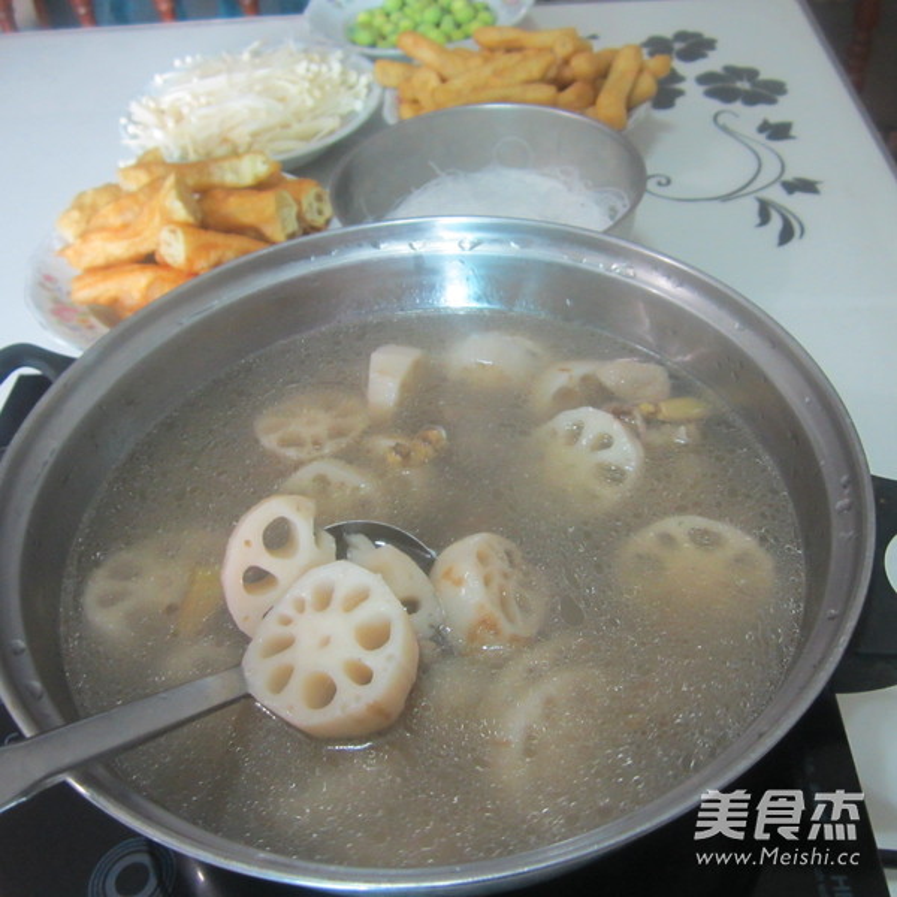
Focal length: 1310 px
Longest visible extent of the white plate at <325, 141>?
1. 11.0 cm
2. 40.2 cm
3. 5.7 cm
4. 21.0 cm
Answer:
4. 21.0 cm
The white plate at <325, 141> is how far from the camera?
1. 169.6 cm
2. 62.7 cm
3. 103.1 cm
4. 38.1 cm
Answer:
3. 103.1 cm
